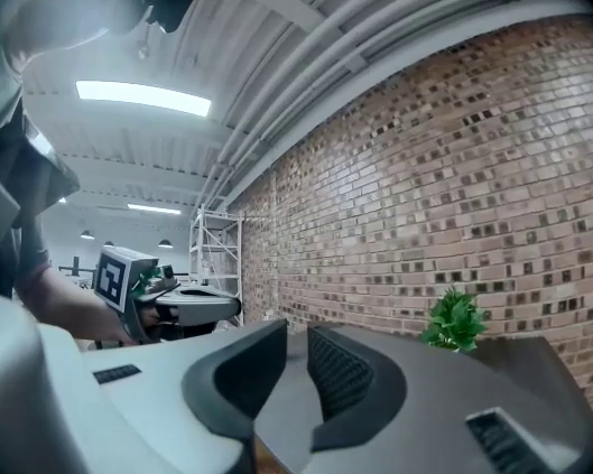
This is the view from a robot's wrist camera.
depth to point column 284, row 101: 1.21 m
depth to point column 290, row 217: 1.55 m
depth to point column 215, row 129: 1.80 m
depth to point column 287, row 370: 0.54 m
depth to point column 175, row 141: 2.00 m
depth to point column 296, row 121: 1.60 m
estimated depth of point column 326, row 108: 1.27 m
